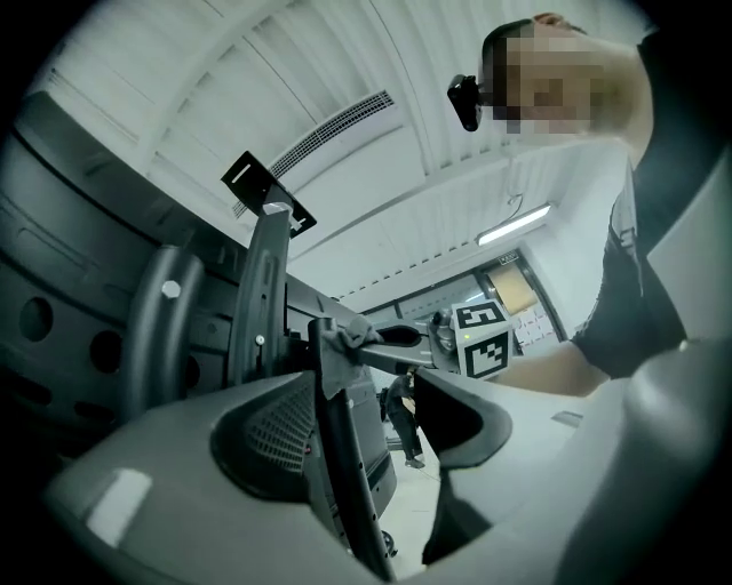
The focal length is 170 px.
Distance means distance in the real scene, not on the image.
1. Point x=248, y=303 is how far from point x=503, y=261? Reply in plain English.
Just about 3.44 meters.
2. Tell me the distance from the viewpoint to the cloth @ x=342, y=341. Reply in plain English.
Depth: 0.21 meters.
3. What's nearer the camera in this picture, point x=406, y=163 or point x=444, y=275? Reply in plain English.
Point x=406, y=163 is in front.
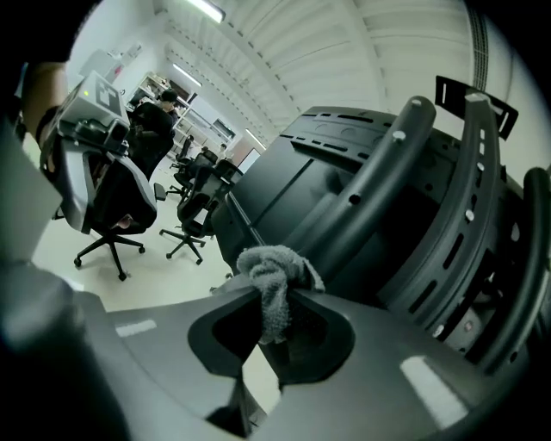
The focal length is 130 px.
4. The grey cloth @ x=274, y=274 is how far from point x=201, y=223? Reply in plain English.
Just about 1.32 meters.
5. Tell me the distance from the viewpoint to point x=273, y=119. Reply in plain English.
Depth: 3.09 meters.
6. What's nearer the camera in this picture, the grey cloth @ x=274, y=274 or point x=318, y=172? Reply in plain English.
The grey cloth @ x=274, y=274 is in front.
